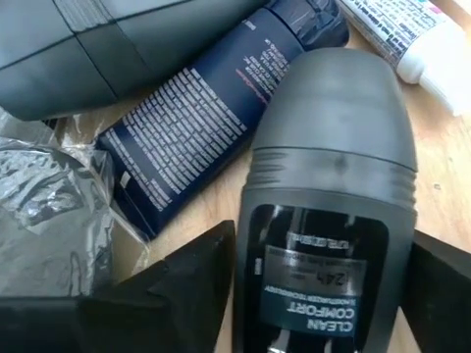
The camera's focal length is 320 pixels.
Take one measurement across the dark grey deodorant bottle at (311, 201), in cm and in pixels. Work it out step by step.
Actual span ≈ 4.3 cm
Opposite edges: (243, 198), (413, 207)
Span in the image = √((413 − 243)² + (207 − 198)²) = 170 px
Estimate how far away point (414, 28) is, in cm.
10.7
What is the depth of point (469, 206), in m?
0.11
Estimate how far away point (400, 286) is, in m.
0.08
